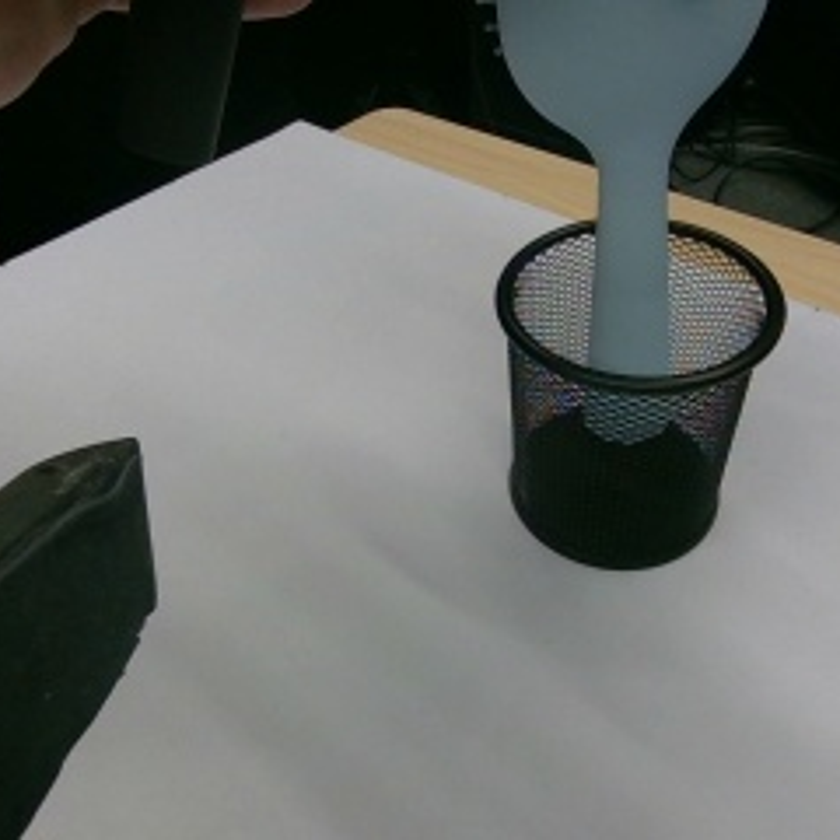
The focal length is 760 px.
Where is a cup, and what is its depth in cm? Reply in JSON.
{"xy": [642, 435], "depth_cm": 23.3}
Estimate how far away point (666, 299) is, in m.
0.246
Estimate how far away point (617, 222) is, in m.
0.221
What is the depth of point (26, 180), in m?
0.760
